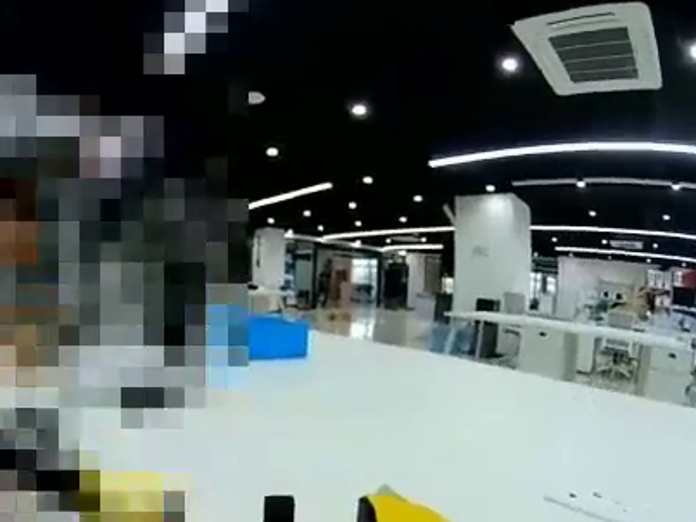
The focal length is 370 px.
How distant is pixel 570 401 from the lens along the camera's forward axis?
620 mm

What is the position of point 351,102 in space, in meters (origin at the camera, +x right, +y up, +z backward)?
(0.092, 1.543, -3.333)

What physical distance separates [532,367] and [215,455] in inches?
116.36

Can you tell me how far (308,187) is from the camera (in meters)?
5.25

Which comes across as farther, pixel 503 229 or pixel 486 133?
pixel 503 229

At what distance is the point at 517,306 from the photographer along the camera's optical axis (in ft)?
15.44

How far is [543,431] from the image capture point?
47.1 cm

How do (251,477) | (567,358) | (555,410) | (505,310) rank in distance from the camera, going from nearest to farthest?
1. (251,477)
2. (555,410)
3. (567,358)
4. (505,310)

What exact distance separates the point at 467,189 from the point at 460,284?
1467mm

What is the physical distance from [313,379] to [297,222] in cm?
465.4

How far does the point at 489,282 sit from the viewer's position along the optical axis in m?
5.17

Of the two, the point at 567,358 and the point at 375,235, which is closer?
the point at 567,358

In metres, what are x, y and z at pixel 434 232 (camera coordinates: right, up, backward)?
(1.411, 0.488, -5.837)

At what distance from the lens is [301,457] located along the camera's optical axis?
37.3cm

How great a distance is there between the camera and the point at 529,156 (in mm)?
4059

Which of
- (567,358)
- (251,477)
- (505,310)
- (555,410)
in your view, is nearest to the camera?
(251,477)

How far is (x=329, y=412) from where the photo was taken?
53.7 centimetres

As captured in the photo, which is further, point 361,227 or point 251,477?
point 361,227

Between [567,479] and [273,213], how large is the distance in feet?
16.83

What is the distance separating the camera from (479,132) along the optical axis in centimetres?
365.5

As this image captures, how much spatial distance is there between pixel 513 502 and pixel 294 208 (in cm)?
517.3

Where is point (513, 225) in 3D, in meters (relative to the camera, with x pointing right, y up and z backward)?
(2.543, 0.615, -5.167)

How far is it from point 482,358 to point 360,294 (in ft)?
6.59
